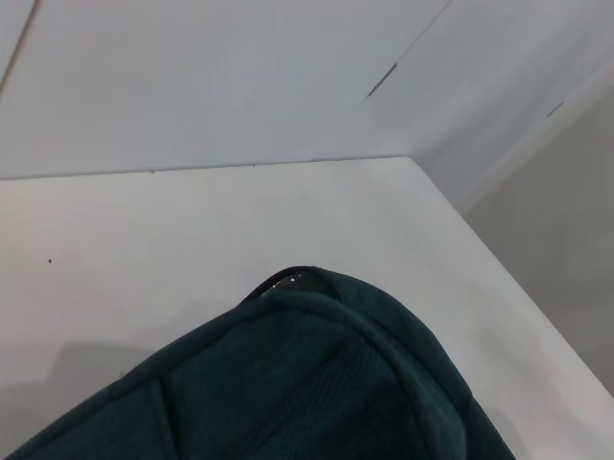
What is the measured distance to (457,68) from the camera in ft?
2.21

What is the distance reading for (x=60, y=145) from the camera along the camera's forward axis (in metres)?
0.40

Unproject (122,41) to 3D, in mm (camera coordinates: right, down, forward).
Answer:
(-105, -113, 347)

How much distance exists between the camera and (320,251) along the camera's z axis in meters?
0.58

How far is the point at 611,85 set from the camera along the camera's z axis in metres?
1.30

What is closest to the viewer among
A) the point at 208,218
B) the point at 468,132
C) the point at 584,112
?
the point at 208,218

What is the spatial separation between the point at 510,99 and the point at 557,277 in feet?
2.54

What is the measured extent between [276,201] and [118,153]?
0.18 m

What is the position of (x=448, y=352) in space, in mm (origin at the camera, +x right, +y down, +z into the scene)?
(153, 124, 609)

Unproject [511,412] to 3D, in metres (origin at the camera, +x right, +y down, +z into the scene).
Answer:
(0.219, 0.187, 0.613)

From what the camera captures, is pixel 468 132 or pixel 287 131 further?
pixel 468 132

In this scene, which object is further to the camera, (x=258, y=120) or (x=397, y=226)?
(x=397, y=226)

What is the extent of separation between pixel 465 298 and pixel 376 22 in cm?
36.6

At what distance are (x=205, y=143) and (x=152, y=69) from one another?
12.2cm

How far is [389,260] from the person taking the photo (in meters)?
0.66

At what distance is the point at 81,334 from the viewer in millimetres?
357

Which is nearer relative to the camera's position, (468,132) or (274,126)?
(274,126)

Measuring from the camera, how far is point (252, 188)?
572 millimetres

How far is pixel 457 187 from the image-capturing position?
4.044 feet

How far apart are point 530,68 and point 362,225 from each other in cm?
37.4

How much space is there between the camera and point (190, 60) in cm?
39.5

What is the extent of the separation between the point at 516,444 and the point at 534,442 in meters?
0.04

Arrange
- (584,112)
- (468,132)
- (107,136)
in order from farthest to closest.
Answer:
1. (584,112)
2. (468,132)
3. (107,136)
